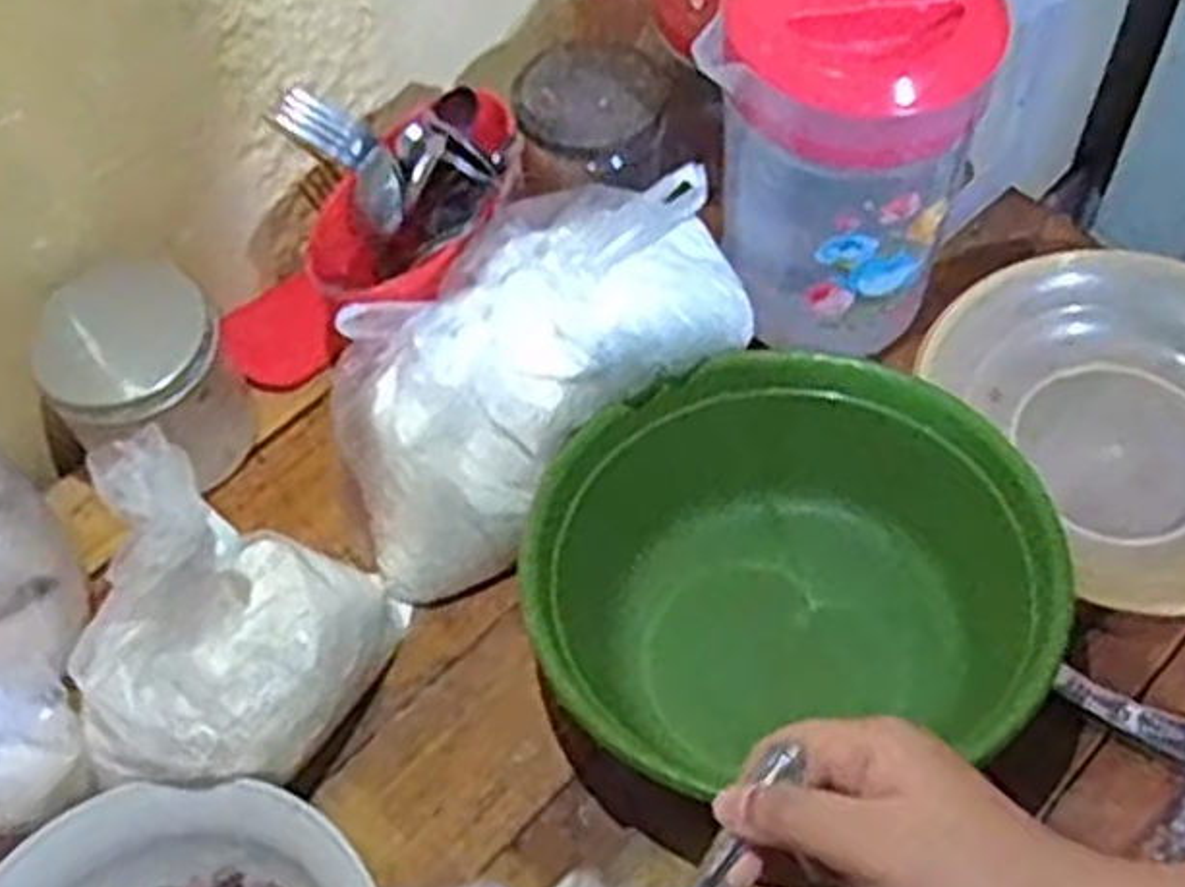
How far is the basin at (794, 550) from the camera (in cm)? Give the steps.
Edges: (518, 574), (1074, 574)
Actual size ≈ 26.7 cm
Size in pixels = 1074 − 518 = 556 px
Focal length ≈ 1360 px
Distance from the camera = focal length × actual size ÷ size in pixels = 1360 × 26.7 ÷ 556 = 65.3 cm
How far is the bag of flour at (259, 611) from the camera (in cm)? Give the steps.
Edges: (152, 425), (152, 781)
Actual size ≈ 15.4 cm
Size in pixels = 781 − 425 = 356 px
Distance from the camera = focal length × actual size ÷ size in pixels = 1360 × 15.4 ÷ 356 = 58.8 cm
